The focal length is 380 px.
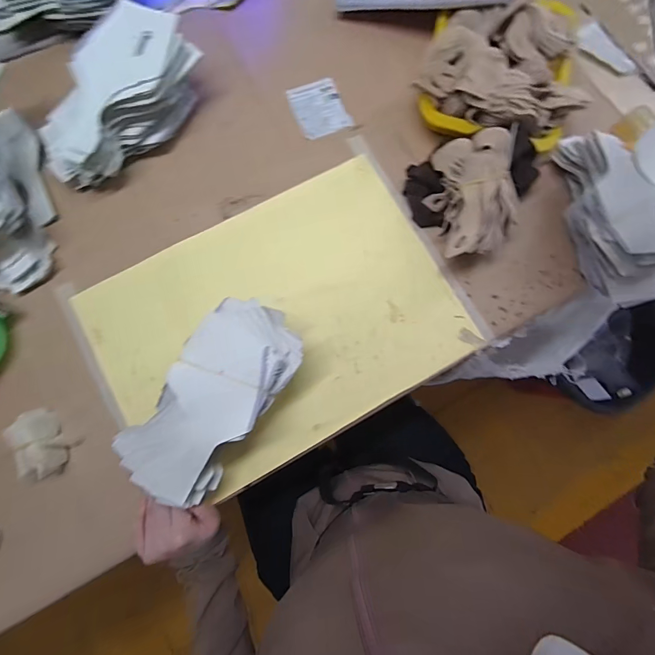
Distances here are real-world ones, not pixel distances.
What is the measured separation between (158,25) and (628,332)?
1181 millimetres

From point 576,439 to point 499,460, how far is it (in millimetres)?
234

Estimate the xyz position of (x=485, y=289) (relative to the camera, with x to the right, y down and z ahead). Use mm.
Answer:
(213, -51, 510)

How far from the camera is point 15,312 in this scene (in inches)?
18.15

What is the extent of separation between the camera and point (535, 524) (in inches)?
45.62

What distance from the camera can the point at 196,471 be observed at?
384mm

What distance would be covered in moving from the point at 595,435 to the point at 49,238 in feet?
4.473

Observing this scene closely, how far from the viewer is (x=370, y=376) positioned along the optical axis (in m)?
0.478

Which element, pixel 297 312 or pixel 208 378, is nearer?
pixel 208 378

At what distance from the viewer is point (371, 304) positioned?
501 mm

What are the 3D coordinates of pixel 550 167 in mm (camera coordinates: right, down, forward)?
(313, -225, 532)

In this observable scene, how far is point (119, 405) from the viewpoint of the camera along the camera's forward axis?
0.459 meters

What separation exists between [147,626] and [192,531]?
1.058 meters

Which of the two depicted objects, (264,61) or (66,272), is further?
(264,61)

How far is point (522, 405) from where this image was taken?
1.214 m

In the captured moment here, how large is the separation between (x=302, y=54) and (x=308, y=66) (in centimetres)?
2.2

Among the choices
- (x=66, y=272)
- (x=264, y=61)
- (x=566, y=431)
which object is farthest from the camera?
(x=566, y=431)

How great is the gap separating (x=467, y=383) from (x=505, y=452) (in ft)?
0.810

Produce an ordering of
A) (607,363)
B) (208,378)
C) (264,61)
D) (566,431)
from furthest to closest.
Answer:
(566,431) → (607,363) → (264,61) → (208,378)

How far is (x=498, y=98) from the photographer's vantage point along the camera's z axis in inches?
18.37

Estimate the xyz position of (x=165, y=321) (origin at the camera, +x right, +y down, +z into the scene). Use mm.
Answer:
(-198, -8, 464)

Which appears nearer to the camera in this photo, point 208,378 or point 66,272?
point 208,378

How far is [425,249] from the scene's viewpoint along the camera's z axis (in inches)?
20.05
